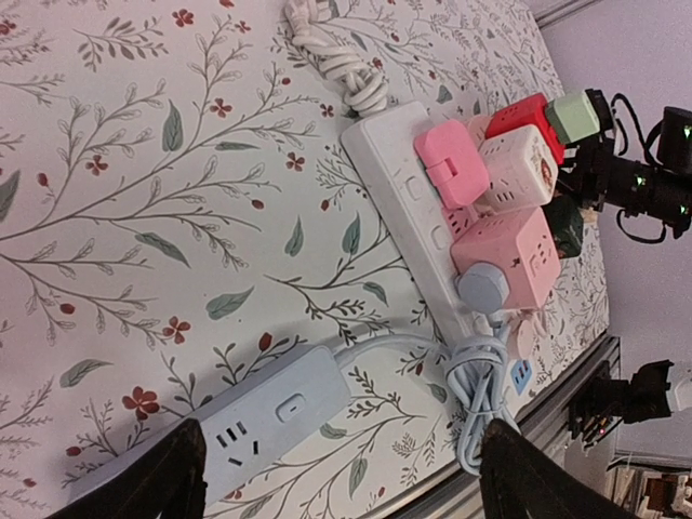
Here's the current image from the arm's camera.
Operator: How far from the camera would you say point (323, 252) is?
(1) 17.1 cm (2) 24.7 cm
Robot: (2)
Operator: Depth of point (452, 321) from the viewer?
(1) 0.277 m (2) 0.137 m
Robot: (1)
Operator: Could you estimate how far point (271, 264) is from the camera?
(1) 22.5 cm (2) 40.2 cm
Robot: (1)
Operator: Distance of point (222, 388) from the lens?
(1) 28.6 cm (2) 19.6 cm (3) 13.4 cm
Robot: (2)
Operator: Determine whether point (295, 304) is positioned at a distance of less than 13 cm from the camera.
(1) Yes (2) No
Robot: (2)
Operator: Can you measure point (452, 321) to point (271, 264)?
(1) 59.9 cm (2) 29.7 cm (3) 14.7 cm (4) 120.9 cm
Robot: (3)
